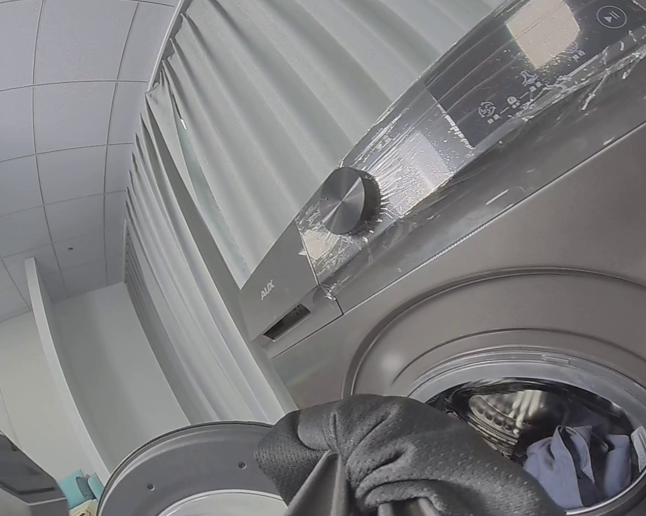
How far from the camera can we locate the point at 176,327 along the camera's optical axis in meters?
2.15

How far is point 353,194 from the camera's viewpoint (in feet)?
0.78

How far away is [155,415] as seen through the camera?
3.15 metres

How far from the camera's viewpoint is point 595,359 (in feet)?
0.46

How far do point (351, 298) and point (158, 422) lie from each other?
4187mm

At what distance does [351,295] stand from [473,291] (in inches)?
4.72

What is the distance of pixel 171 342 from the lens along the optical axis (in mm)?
2378

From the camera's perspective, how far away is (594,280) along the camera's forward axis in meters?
0.14

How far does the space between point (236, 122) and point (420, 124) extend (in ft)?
4.24

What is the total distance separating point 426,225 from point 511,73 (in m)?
0.12

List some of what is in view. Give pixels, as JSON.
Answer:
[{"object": "cloth", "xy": [443, 462]}]

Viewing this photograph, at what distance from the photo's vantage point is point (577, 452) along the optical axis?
10.02 inches

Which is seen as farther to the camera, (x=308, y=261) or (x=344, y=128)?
(x=344, y=128)

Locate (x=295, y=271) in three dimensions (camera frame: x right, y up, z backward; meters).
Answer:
(-0.031, -0.015, -0.331)

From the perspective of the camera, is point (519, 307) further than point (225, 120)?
No

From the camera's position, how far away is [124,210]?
2831 mm

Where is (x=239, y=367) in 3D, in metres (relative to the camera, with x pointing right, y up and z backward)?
(-0.476, -0.599, -1.486)

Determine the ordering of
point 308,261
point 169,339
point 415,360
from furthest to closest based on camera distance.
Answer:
point 169,339, point 308,261, point 415,360
